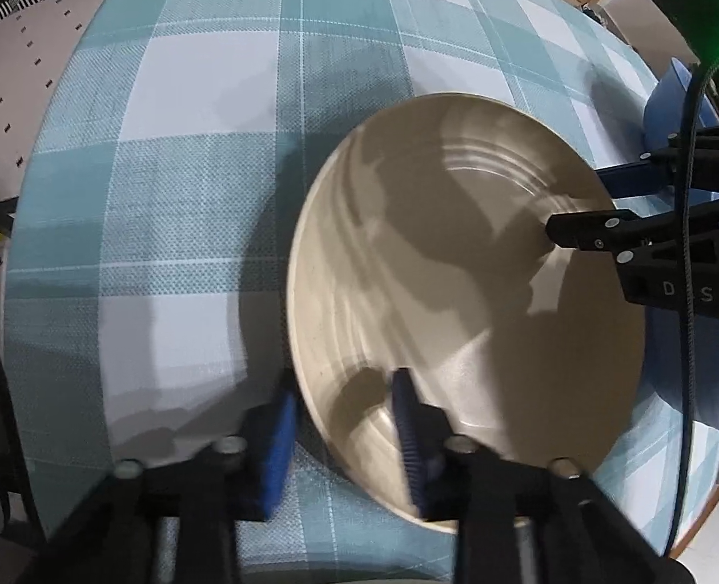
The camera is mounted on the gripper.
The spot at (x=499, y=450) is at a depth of 140 mm.
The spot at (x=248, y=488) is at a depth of 69 mm.
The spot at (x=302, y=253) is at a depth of 110 mm.
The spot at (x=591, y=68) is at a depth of 240 mm.
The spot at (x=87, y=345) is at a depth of 104 mm.
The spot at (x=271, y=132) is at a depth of 139 mm.
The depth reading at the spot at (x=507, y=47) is 199 mm.
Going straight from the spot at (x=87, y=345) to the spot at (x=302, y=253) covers 93 mm.
